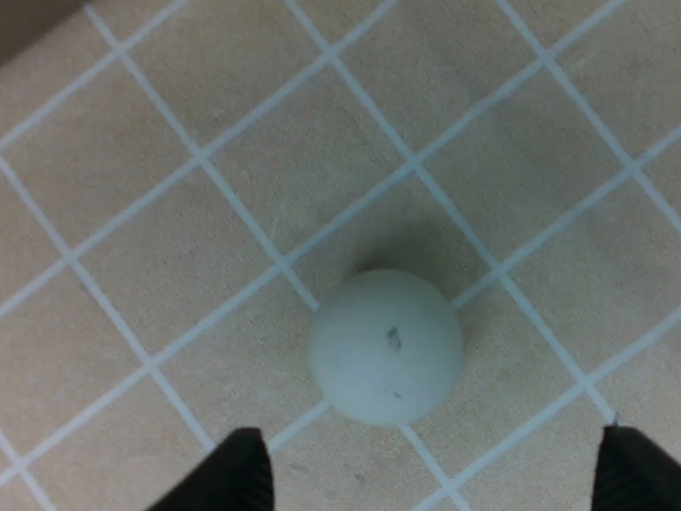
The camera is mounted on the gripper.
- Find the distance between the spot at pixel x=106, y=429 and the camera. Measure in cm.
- About 23.1 centimetres.
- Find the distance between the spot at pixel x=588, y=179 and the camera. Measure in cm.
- About 21.5 centimetres.
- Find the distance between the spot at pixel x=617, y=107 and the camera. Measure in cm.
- About 21.6 centimetres.
